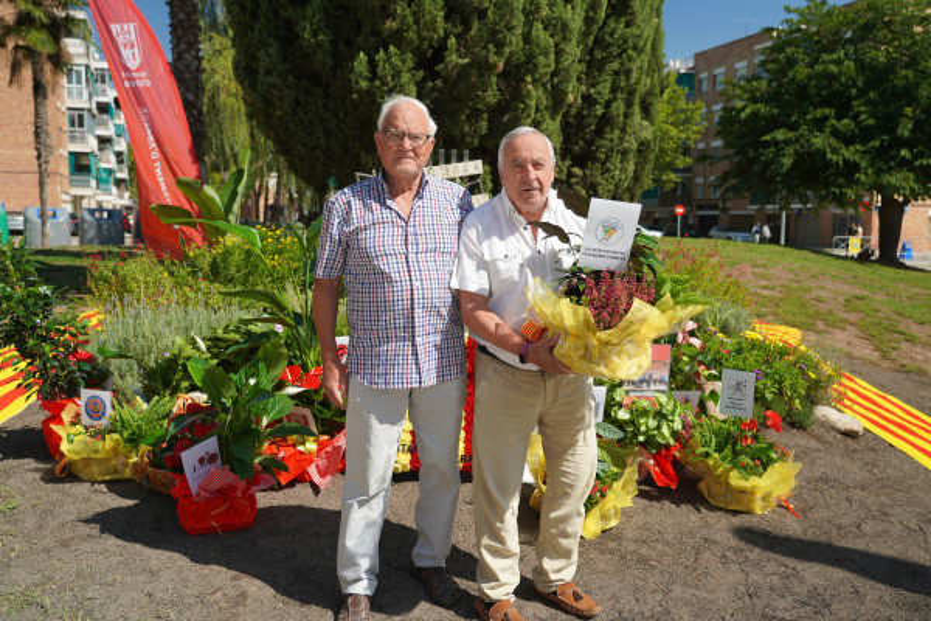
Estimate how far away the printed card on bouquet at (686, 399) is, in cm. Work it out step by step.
Edges: (671, 393), (701, 392)
True span ≈ 20.0 cm
Apparent span = √((701 - 671)² + (393 - 392)²) = 30 px
Focal length ≈ 620 px
Distance from the camera = focal length × true span / apparent span = 620 × 20.0 / 30 = 413.3 cm
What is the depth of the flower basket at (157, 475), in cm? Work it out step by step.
Edges: (135, 458), (171, 492)
True span ≈ 26.8 cm
Apparent span = √((171 - 135)² + (492 - 458)²) = 50 px
Distance from the camera = focal length × true span / apparent span = 620 × 26.8 / 50 = 332.3 cm
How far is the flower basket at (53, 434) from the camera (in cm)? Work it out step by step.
Edges: (55, 400), (60, 459)
True span ≈ 34.5 cm
Apparent span = √((60 - 55)² + (459 - 400)²) = 59 px
Distance from the camera = focal length × true span / apparent span = 620 × 34.5 / 59 = 362.5 cm
